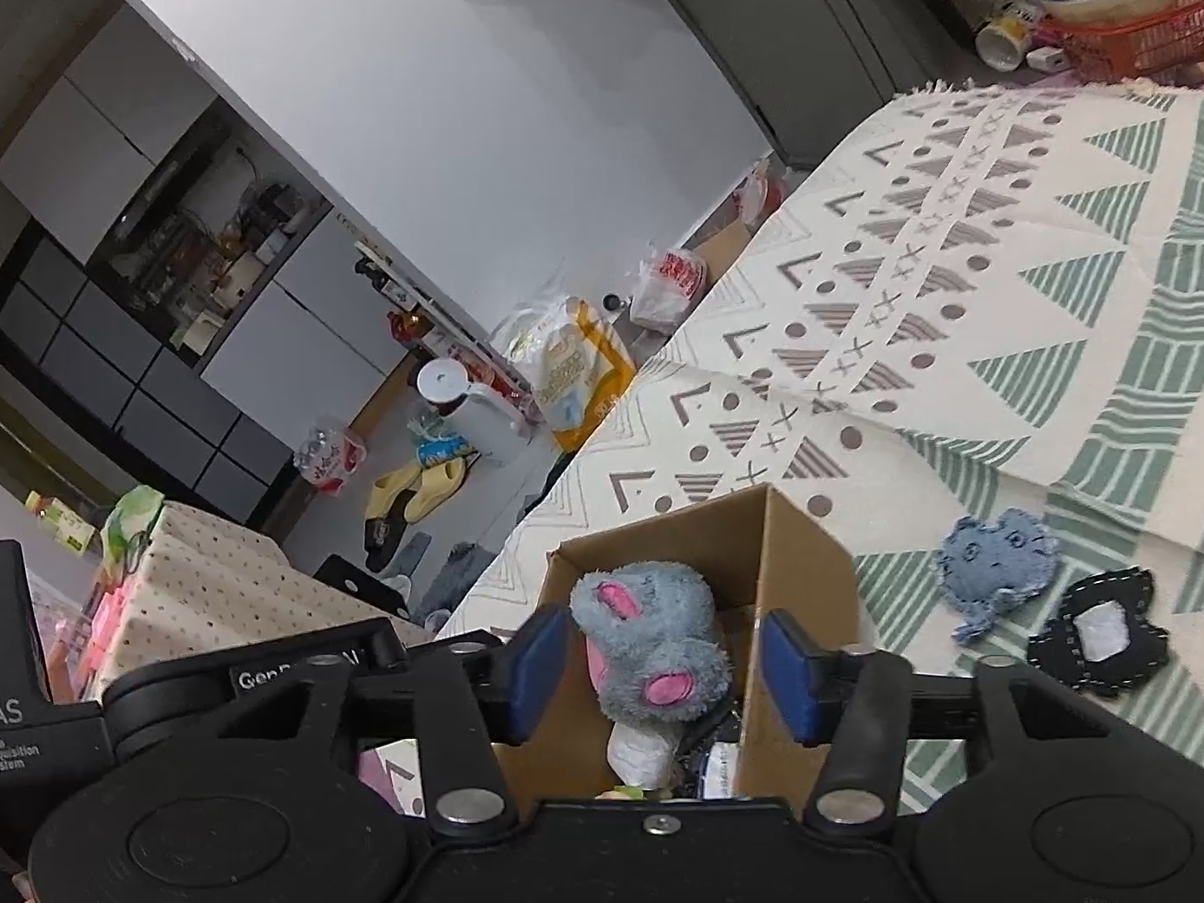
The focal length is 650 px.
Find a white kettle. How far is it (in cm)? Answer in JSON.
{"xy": [492, 426], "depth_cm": 148.7}
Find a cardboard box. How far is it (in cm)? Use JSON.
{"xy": [737, 527], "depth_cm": 31.5}
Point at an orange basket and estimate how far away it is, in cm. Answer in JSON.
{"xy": [1142, 54], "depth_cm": 35.0}
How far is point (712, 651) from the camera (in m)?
0.298
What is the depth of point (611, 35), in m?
1.255
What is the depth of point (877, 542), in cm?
34.0
